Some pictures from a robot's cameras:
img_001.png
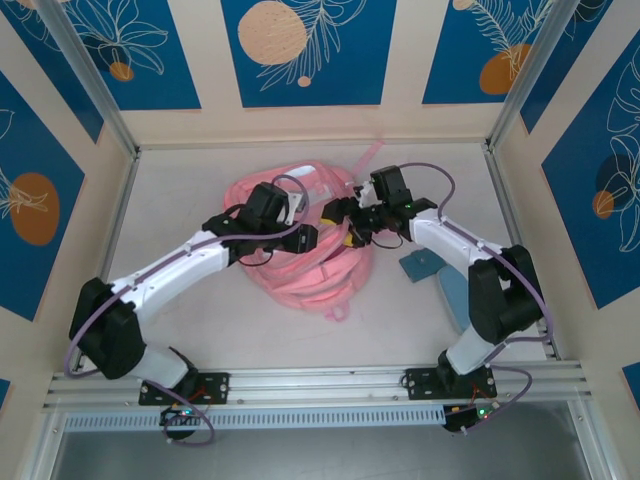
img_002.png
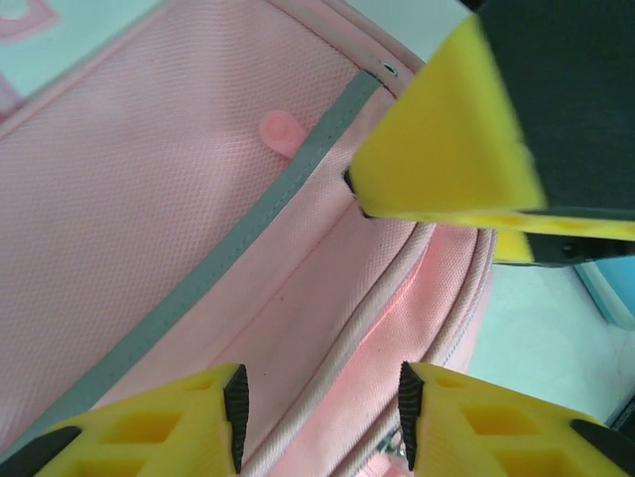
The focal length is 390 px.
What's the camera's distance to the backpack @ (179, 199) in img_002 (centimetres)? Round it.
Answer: around 16 centimetres
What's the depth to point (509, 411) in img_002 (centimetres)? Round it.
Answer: around 7 centimetres
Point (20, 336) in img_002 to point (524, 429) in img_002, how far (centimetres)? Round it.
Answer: around 16 centimetres
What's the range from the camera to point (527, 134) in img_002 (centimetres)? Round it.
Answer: around 6 centimetres
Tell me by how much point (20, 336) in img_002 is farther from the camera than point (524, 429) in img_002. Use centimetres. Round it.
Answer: around 7 centimetres
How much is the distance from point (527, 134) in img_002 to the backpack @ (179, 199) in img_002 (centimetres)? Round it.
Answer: around 13 centimetres
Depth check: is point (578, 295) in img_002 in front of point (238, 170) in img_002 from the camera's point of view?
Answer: no
